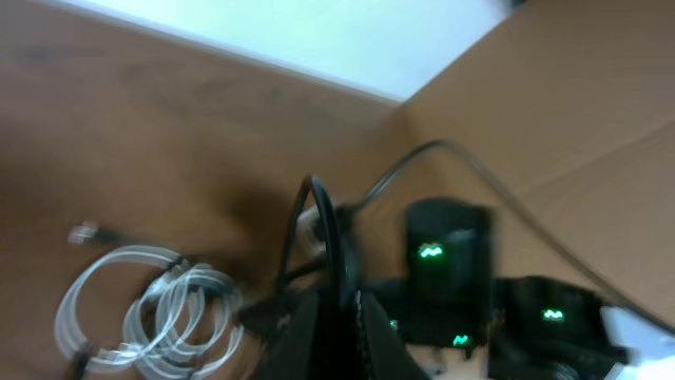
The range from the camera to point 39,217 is 31 centimetres.
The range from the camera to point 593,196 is 77 centimetres.
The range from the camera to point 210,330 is 36 centimetres.
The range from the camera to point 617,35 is 72 centimetres.
